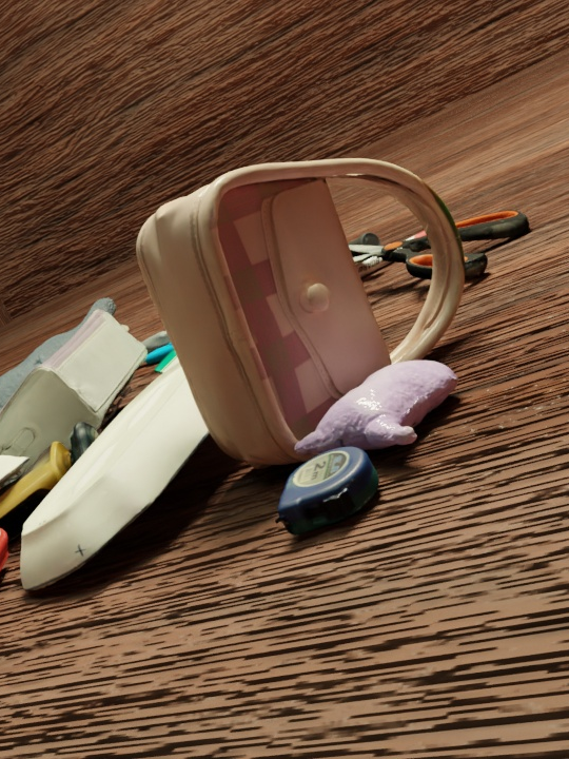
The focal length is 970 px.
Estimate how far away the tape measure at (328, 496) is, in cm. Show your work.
Edges: (278, 514), (374, 466)
Physical size ≈ 6.0 cm
Apparent size = √((374 − 278)² + (514 − 466)²) = 107 px
Distance from the camera = focal length × physical size ÷ apparent size = 970 × 6.0 ÷ 107 = 54.4 cm
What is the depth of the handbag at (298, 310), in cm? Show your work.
Edges: (172, 344), (455, 226)
Physical size ≈ 21.3 cm
Apparent size = √((455 − 172)² + (344 − 226)²) = 307 px
Distance from the camera = focal length × physical size ÷ apparent size = 970 × 21.3 ÷ 307 = 67.3 cm
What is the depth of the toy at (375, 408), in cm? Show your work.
Edges: (306, 457), (433, 360)
Physical size ≈ 9.9 cm
Apparent size = √((433 − 306)² + (457 − 360)²) = 160 px
Distance from the camera = focal length × physical size ÷ apparent size = 970 × 9.9 ÷ 160 = 60.0 cm
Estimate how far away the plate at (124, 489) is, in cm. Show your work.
Edges: (192, 392), (22, 586)
Physical size ≈ 19.5 cm
Apparent size = √((192 − 22)² + (586 − 392)²) = 258 px
Distance from the camera = focal length × physical size ÷ apparent size = 970 × 19.5 ÷ 258 = 73.3 cm
